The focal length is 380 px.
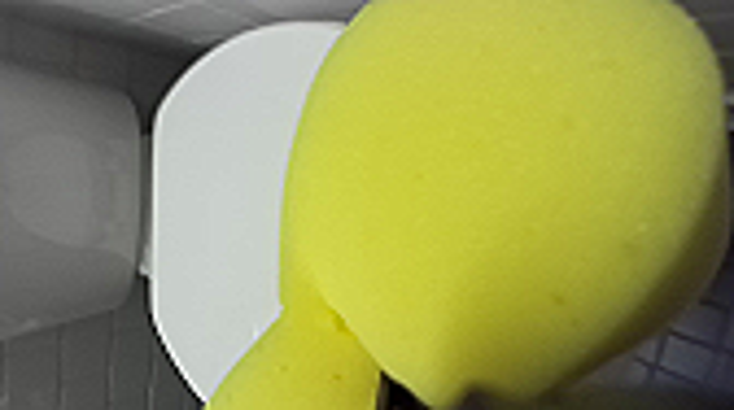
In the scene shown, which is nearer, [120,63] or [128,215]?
[128,215]

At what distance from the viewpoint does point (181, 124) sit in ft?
1.510

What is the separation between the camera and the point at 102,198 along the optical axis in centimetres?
44.5

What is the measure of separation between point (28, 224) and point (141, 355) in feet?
1.562

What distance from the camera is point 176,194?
0.471m

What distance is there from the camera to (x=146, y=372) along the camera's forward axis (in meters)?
0.791

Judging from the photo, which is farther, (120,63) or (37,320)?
(120,63)

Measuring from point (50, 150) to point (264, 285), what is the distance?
28.1 centimetres

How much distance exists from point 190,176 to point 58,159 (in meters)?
0.136

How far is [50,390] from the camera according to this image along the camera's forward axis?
66.8 cm

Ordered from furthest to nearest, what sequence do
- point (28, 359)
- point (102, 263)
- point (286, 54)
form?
point (28, 359) → point (102, 263) → point (286, 54)

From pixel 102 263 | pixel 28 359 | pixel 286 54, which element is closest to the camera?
pixel 286 54

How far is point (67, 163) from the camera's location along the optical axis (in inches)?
16.73

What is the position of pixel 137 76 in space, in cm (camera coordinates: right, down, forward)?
(-39.1, -23.6, 67.8)

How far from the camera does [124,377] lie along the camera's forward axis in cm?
76.0

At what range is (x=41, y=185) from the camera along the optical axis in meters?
0.412

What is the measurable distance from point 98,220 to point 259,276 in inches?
8.39

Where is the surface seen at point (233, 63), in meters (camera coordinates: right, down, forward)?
(-0.127, -0.151, 0.395)

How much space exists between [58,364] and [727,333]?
39.11 inches

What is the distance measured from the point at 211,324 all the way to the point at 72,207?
0.678 ft

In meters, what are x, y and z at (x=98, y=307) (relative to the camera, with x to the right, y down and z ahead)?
(-0.333, 0.128, 0.489)

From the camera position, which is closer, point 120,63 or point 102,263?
point 102,263

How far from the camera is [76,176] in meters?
0.429
